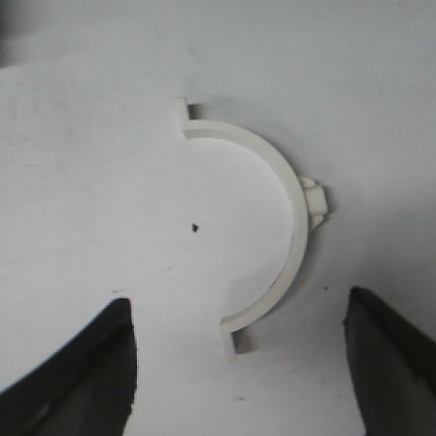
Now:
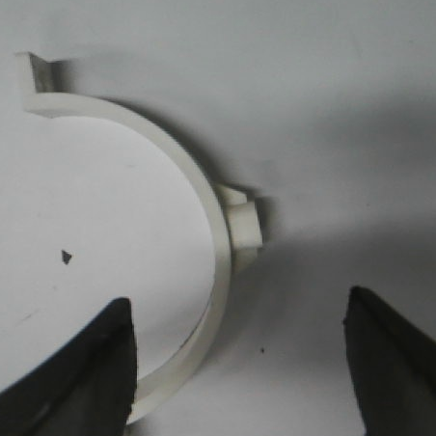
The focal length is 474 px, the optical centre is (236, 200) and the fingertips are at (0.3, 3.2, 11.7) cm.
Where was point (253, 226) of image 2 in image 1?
[321, 199]
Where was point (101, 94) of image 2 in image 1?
[225, 120]
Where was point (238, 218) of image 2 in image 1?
[312, 194]
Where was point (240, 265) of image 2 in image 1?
[314, 223]
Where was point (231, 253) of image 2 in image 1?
[308, 216]
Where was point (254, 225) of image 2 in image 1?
[322, 199]
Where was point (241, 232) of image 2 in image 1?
[314, 203]
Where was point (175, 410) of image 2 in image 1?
[268, 331]
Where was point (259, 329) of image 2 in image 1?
[324, 273]
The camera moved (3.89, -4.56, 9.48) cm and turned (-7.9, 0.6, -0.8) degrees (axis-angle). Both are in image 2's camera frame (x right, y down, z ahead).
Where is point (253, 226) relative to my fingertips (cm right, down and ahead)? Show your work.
Match in image 1: (321, 199)
Lens distortion: small
Without the rotation = (321, 199) rotated by (7.9, -0.6, 0.8) degrees = (317, 134)
Shift in y = 134 - 226 = -92 px
Pixels from centre = 134 - 200 = -66 px
Depth = (focal length * move down - pixels from centre * move ahead) / shift = (474 * (-4.56) - (-66) * 9.48) / (-92) = (-2161.44 - (-625.68)) / (-92) = -1535.76 / (-92) = 16.7 cm
Right of the camera = (x - centre x) * depth / focal length = (253 - 236) * 16.7 / 474 = 0.6 cm
Down from the camera = (y - centre y) * depth / focal length = (226 - 200) * 16.7 / 474 = 0.9 cm
From the fingertips = (right, down, depth) - fingertips = (0.6, 0.9, 16.7) - (0.3, 3.2, 11.7) = (0.3, -2.3, 5.0) cm
Between the fingers? no
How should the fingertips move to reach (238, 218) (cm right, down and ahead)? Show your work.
Match in image 1: (312, 194)
Lens distortion: small
Without the rotation = (312, 194) rotated by (7.9, -0.6, 0.8) degrees = (308, 129)
Shift in y = 129 - 218 = -89 px
Pixels from centre = 129 - 200 = -71 px
Depth = (focal length * move down - pixels from centre * move ahead) / shift = (474 * (-4.56) - (-71) * 9.48) / (-89) = (-2161.44 - (-673.08)) / (-89) = -1488.36 / (-89) = 16.7 cm
Right of the camera = (x - centre x) * depth / focal length = (238 - 236) * 16.7 / 474 = 0.1 cm
Down from the camera = (y - centre y) * depth / focal length = (218 - 200) * 16.7 / 474 = 0.6 cm
From the fingertips = (right, down, depth) - fingertips = (0.1, 0.6, 16.7) - (0.3, 3.2, 11.7) = (-0.2, -2.6, 5.0) cm
Between the fingers? no
